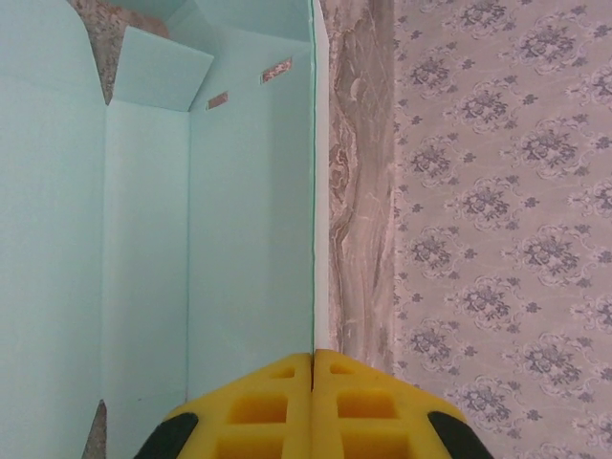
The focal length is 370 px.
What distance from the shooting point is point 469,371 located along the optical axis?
0.44m

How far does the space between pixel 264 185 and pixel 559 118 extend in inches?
15.30

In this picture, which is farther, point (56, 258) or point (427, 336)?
point (427, 336)

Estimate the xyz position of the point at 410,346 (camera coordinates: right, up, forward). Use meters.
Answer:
(0.134, -0.151, 0.483)

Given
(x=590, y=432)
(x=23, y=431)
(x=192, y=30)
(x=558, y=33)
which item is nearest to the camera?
(x=23, y=431)

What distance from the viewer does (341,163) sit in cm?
36.1

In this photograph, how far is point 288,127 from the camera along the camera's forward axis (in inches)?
5.75

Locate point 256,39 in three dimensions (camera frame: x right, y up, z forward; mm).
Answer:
(-21, 78, 152)

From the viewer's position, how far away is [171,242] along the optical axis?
192 mm

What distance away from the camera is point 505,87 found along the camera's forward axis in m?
0.43

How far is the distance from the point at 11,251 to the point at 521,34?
1.664ft

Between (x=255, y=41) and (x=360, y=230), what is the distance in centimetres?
26.0

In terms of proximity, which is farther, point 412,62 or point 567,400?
point 412,62

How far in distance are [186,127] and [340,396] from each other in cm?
16.8

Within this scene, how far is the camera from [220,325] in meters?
0.18

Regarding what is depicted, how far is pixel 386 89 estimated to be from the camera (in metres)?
0.45

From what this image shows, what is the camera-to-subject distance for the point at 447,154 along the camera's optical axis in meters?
0.47

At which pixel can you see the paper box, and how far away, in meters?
(144, 240), 0.185 meters
